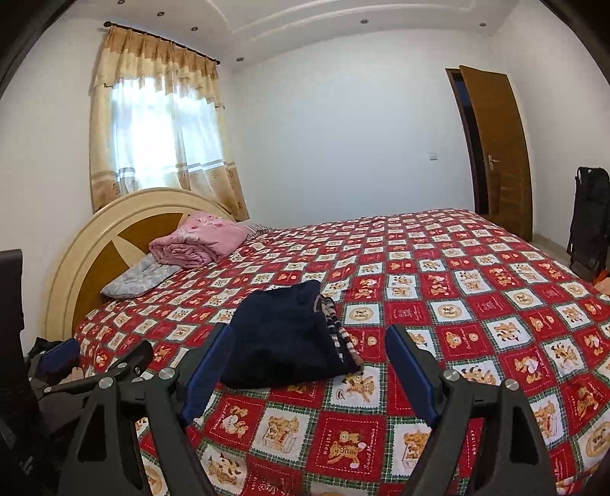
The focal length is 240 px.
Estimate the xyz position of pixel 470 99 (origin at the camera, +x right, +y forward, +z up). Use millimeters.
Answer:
(1667, 1514, 1668)

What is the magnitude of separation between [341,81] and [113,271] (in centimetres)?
266.0

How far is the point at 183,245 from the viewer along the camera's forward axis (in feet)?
3.94

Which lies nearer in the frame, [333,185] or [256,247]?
[256,247]

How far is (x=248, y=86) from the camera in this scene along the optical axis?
2156mm

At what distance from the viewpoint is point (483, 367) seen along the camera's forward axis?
25.4 cm

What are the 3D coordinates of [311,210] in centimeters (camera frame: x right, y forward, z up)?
(4.5, 244.0, 54.8)

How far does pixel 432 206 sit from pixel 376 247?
1725 millimetres

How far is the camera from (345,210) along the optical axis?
236.8 cm

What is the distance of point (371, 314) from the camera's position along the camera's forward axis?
1.583 ft

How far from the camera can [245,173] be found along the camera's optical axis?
7.919 ft

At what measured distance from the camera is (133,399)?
0.07 metres

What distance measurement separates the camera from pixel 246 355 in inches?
13.81

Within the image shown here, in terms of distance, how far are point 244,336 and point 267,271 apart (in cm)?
50.5

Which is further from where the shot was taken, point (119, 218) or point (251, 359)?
point (119, 218)

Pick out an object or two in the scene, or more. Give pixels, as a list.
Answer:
- black bag (589, 217)

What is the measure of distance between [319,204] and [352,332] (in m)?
2.10

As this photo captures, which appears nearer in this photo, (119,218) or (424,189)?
(119,218)
